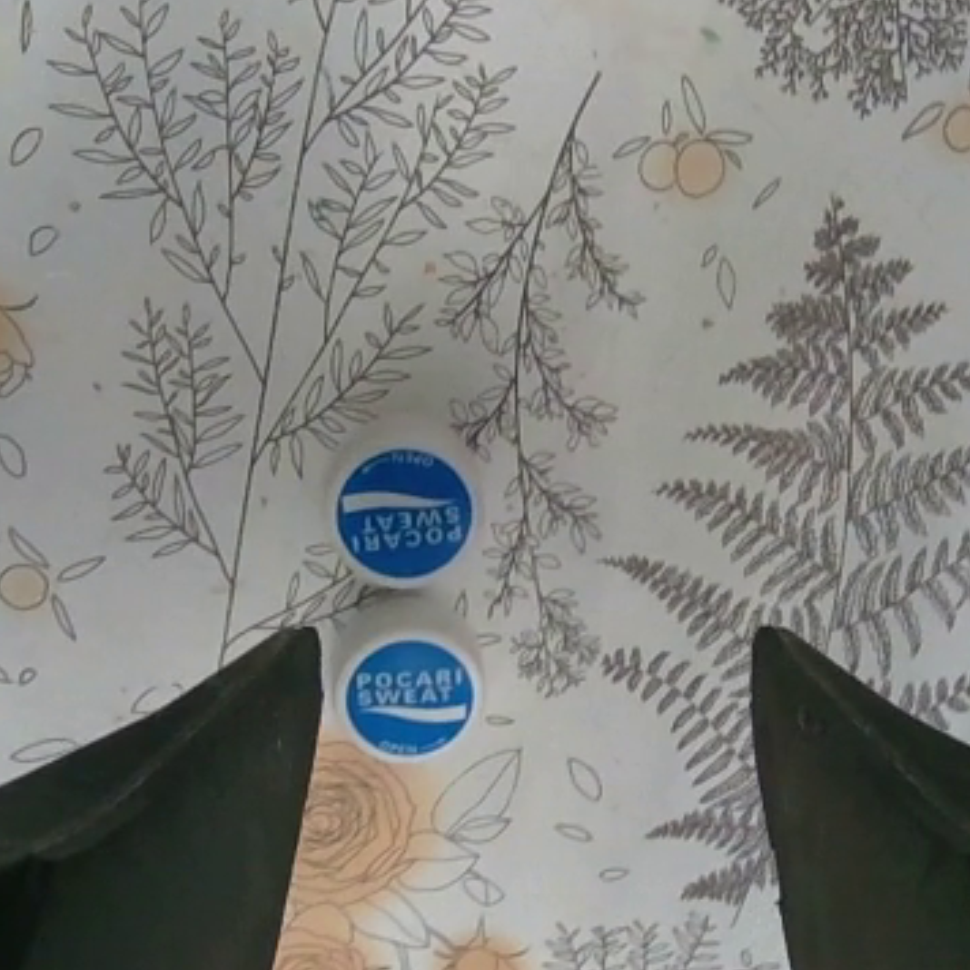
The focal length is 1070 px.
If the gripper moves 1 cm forward, will its fingertips undershoot the label? (Y/N)
Y.

Is a 10 cm forward movement of the gripper going to undershoot the bottle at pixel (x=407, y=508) with the fingertips? (Y/N)
N.

Should the robot shift its gripper right or left to close the space between the gripper and the bottle?
left

